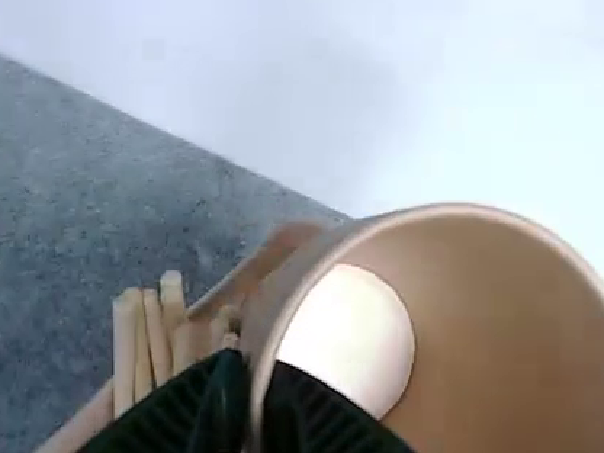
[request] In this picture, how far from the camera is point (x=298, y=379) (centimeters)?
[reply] 11.9 centimeters
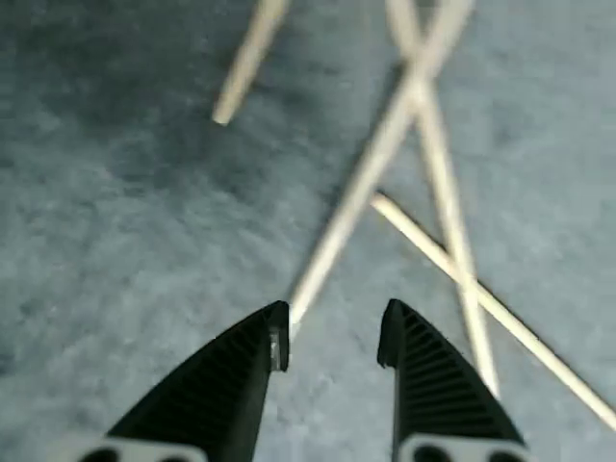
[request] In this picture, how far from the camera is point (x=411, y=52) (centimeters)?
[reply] 15.7 centimeters
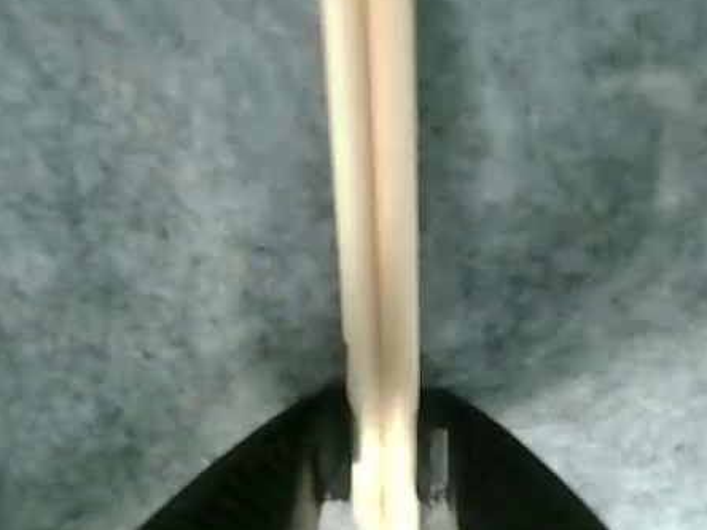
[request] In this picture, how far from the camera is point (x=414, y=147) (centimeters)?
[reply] 9.6 centimeters
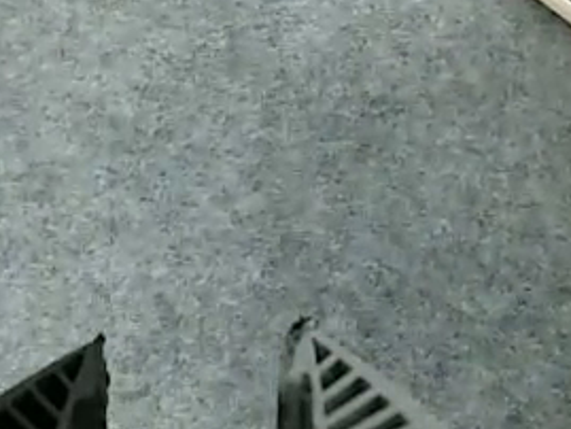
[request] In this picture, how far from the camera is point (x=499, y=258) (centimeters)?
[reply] 30.2 centimeters
